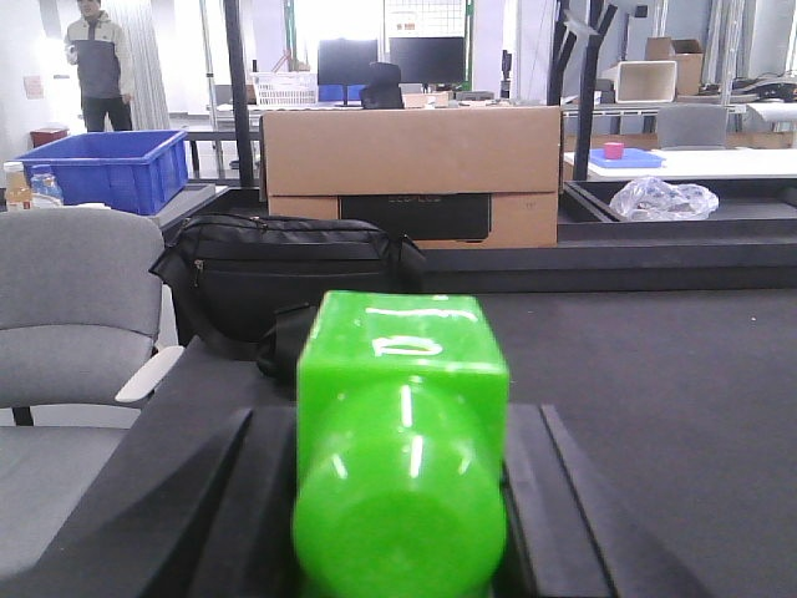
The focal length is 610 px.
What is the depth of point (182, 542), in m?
0.07
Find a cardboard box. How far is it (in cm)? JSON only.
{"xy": [411, 155], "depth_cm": 92.6}
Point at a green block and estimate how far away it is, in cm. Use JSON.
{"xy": [401, 511], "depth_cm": 7.5}
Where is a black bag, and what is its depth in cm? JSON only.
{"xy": [280, 280], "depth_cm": 80.7}
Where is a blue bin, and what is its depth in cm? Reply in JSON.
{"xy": [106, 168], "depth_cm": 148.5}
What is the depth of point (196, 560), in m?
0.07
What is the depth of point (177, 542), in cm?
7.1
